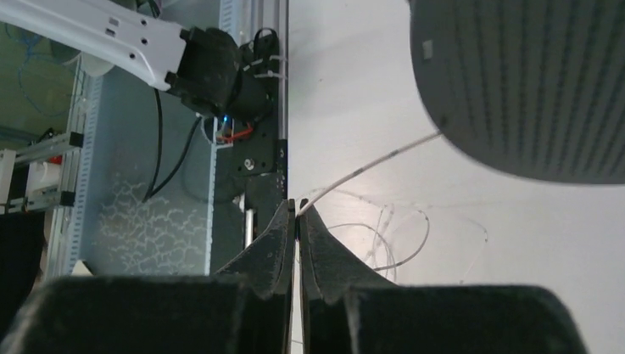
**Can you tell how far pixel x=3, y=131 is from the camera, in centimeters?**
186.2 cm

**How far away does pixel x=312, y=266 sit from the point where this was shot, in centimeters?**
8.3 cm

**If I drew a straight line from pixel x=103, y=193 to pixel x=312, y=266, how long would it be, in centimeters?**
69.6 cm

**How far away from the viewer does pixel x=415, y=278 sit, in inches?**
14.3 in

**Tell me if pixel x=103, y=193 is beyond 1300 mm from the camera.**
No

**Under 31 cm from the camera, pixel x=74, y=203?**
No

